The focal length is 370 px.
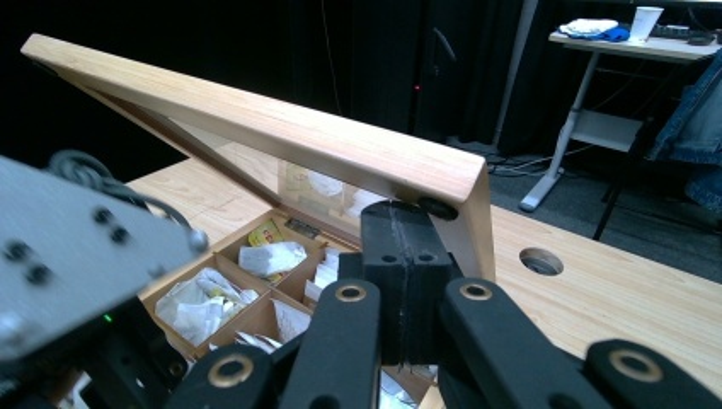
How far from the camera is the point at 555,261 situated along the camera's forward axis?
0.442 meters

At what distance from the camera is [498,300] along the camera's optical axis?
0.067 metres

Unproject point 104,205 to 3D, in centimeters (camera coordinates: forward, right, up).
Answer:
(10.9, -7.6, 0.0)

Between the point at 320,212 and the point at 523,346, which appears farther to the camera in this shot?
the point at 320,212

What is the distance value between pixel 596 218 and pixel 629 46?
751 millimetres

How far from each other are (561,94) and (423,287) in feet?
7.973

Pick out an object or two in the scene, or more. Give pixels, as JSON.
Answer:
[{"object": "raised lid", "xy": [256, 120]}]

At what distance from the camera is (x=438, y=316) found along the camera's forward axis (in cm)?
7.6

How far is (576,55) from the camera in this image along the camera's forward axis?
78.45 inches

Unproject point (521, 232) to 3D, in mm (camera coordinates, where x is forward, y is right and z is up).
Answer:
(487, 213, -37)

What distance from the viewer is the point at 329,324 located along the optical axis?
0.062 meters

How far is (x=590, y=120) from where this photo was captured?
1868mm

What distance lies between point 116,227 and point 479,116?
2444 mm

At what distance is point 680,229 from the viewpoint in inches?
66.35

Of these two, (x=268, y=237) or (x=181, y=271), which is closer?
(x=181, y=271)

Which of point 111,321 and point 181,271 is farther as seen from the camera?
point 181,271

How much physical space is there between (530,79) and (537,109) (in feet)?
0.662

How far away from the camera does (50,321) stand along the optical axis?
8.7 centimetres
